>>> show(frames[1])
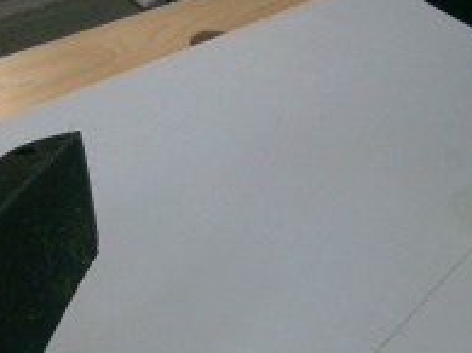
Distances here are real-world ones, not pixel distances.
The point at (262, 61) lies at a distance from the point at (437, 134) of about 6.7 in.
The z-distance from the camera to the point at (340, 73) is 19.3 in.
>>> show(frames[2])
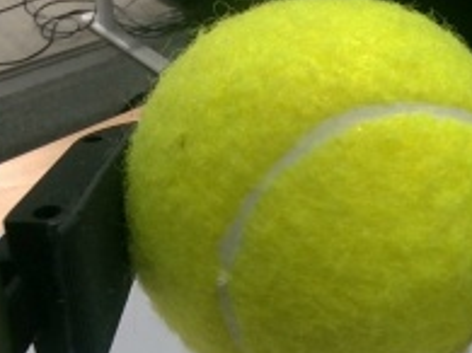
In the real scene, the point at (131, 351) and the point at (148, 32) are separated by 76.5 in, point to point.
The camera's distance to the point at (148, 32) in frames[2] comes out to 84.1 in.
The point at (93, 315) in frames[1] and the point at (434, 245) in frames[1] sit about 8.9 in from each other.
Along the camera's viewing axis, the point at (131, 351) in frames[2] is 13.1 in out.
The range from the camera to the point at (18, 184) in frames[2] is 18.8 in.
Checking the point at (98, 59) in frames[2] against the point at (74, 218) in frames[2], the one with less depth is the point at (74, 218) in frames[2].
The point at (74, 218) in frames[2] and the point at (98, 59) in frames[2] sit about 78.9 in from each other.
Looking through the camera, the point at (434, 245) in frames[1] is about 13.9 in away.
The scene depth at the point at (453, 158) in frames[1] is 16.6 in.
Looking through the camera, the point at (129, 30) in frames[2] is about 83.9 in away.
